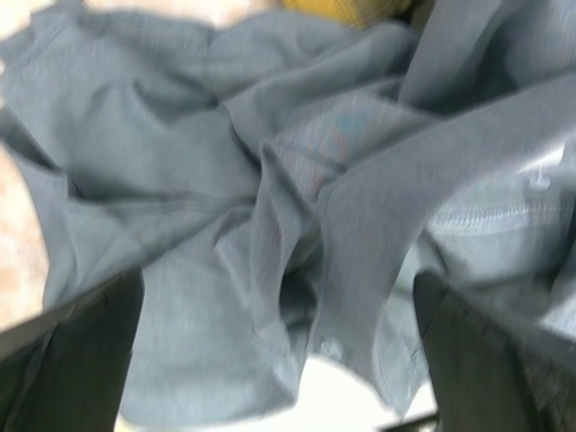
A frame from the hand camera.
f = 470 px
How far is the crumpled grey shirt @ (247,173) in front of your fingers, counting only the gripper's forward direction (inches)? 4.6
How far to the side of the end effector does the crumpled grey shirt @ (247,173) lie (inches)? left 0.7
